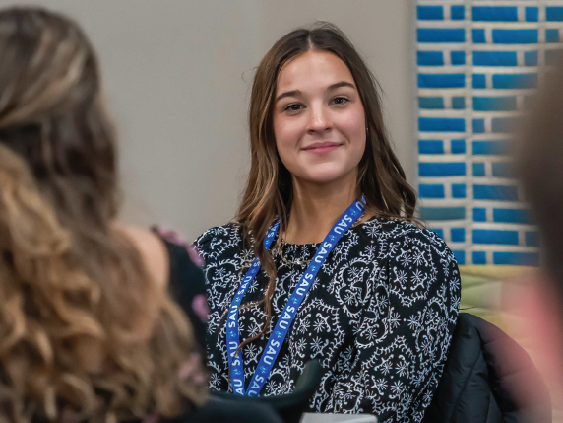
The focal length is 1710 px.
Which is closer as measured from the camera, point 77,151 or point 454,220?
point 77,151

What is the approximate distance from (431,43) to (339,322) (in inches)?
134

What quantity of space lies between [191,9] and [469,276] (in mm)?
1645

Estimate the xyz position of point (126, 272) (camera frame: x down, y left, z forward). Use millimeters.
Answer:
(80, 203, 2242)

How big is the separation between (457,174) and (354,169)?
102 inches

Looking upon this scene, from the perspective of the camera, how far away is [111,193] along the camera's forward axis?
233 cm

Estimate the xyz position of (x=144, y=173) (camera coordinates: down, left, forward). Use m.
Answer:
(-0.15, 0.52, 6.50)

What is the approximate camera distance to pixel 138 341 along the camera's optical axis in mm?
2213

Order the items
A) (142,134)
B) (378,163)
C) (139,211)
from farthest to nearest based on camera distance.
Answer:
(142,134)
(378,163)
(139,211)

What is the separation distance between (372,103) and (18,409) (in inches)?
127

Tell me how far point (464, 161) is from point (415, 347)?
338 cm

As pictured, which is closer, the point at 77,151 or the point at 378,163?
the point at 77,151

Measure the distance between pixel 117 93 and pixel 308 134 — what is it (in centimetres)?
143

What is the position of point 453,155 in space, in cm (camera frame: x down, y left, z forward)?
(-25, -78, 771)

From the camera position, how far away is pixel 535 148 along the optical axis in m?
1.10

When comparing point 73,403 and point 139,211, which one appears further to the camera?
point 139,211

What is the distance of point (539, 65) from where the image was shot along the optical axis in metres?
1.20

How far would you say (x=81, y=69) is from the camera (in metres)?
2.24

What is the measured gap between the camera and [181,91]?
281 inches

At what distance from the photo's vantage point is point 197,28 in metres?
7.40

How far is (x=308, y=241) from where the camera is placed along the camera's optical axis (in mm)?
4996

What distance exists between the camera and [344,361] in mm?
4487

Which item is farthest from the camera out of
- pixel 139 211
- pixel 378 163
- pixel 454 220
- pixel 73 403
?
pixel 454 220
